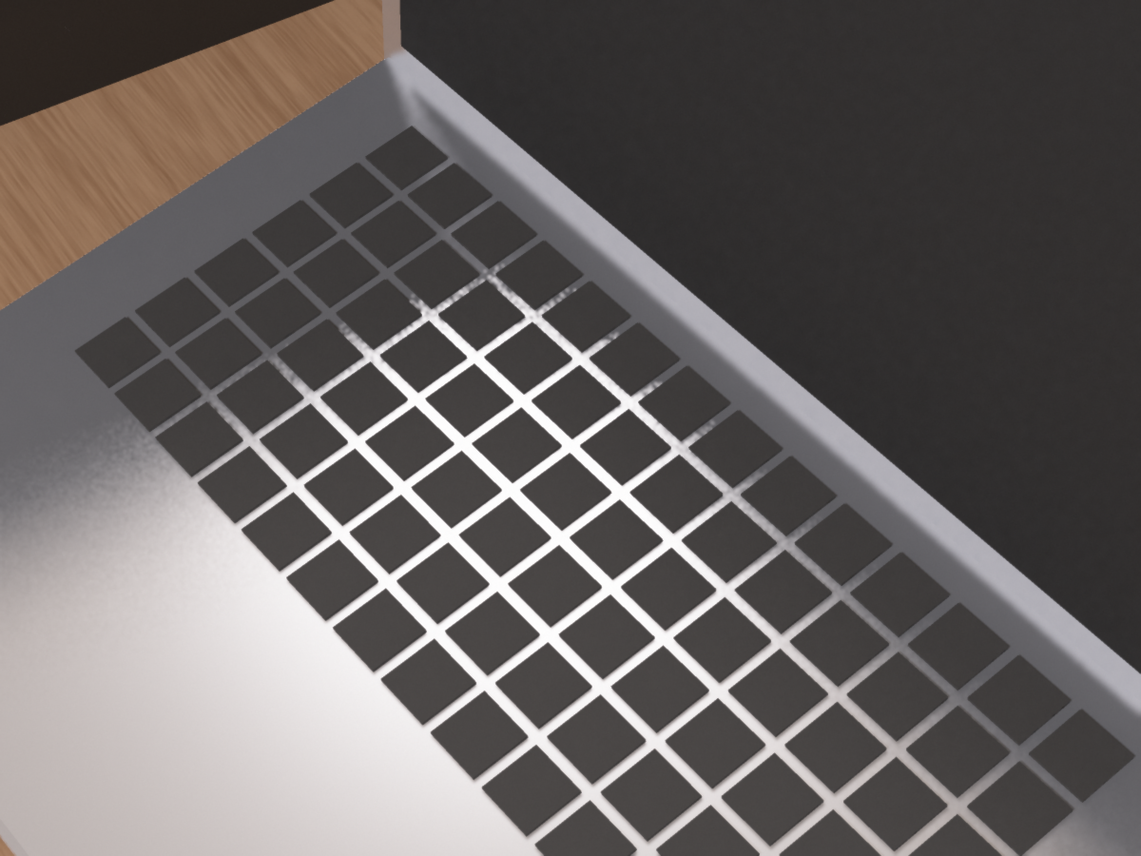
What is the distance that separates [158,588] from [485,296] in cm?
11.4

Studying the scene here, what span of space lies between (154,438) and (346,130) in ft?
0.359

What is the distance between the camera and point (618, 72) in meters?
0.597

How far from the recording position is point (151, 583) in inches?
23.38

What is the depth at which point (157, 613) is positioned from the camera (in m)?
0.589

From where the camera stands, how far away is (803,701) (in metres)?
0.556

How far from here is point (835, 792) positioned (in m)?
0.543

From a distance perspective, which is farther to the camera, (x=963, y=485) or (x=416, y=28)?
(x=416, y=28)

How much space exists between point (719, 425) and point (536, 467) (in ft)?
0.150

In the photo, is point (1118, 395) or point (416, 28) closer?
point (1118, 395)

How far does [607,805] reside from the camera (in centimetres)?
54.7

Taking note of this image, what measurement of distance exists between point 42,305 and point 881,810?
262 millimetres

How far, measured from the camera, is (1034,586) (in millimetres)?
560

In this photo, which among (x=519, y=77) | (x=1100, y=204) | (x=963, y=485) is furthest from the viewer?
(x=519, y=77)

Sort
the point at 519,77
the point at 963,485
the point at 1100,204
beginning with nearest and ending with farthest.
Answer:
1. the point at 1100,204
2. the point at 963,485
3. the point at 519,77

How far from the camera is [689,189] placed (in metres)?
0.596

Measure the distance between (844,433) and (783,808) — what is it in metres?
0.100

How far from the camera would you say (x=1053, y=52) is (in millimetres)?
470

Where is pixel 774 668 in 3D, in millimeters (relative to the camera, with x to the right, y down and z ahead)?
(47, 55, 562)

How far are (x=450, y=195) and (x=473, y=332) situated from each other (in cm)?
4.7

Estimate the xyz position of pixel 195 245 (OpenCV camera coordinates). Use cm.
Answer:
(-10.0, -4.8, 65.6)

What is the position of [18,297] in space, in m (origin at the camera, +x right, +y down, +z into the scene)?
(-0.150, -0.035, 0.668)

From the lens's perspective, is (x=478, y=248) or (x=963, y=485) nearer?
(x=963, y=485)
